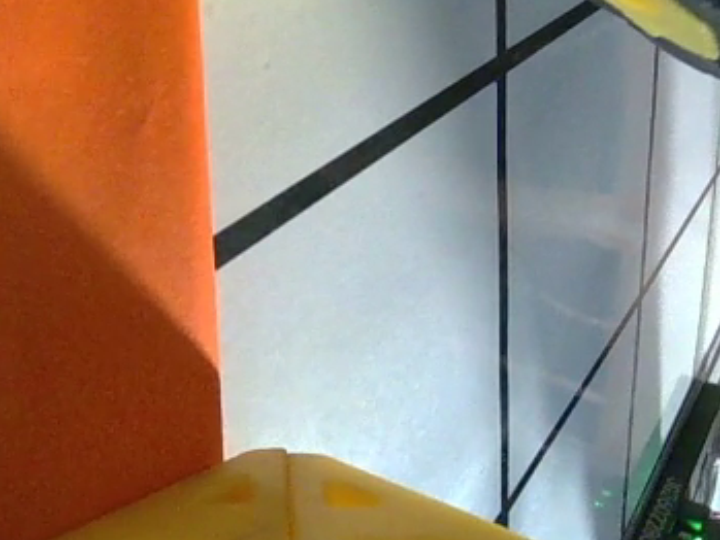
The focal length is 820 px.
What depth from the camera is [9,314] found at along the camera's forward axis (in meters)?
0.065

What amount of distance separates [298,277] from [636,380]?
0.207 meters

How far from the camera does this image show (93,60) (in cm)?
6.6

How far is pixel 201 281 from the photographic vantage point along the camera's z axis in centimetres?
8.2

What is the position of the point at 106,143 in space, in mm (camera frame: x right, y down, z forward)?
(-22, -11, 69)

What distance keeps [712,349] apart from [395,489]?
1.202 ft

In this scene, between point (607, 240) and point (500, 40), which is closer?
point (500, 40)

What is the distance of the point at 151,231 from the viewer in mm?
75

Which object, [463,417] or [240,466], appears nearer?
[240,466]

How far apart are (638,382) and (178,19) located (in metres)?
0.246

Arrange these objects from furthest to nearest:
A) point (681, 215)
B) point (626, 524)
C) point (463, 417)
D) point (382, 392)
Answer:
point (626, 524), point (681, 215), point (463, 417), point (382, 392)

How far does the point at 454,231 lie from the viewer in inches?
5.38

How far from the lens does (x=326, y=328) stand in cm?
10.9

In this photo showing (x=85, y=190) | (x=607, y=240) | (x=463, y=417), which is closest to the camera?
(x=85, y=190)

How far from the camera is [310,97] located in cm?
9.5

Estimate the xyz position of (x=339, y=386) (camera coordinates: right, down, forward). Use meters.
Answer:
(-0.003, 0.016, 0.115)

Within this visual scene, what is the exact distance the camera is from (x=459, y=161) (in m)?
0.133

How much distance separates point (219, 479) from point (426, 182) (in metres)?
0.058

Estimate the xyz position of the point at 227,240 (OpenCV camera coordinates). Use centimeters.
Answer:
(-1.4, -0.3, 8.7)

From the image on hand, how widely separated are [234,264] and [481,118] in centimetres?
6.3

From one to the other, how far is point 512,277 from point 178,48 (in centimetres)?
10.4

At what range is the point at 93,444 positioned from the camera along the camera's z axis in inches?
2.97

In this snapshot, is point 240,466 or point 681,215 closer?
point 240,466
